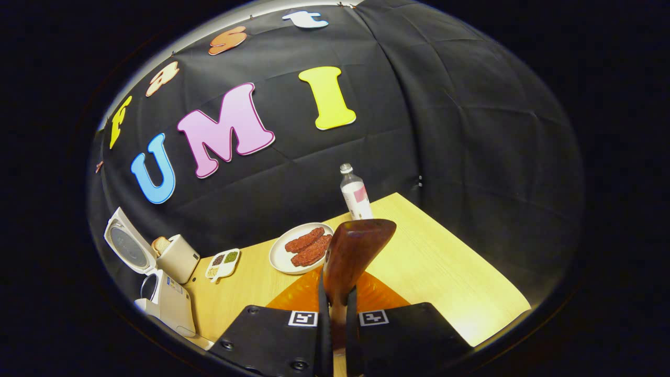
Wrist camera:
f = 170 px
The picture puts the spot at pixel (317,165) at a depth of 63.2 centimeters.
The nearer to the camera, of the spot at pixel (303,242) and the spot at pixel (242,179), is the spot at pixel (303,242).
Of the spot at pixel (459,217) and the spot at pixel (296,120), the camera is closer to the spot at pixel (296,120).
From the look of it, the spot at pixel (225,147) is 50.3 centimeters from the camera.
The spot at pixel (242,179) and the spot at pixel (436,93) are 87.8 centimeters apart.
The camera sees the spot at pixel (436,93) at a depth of 48.3 centimeters.
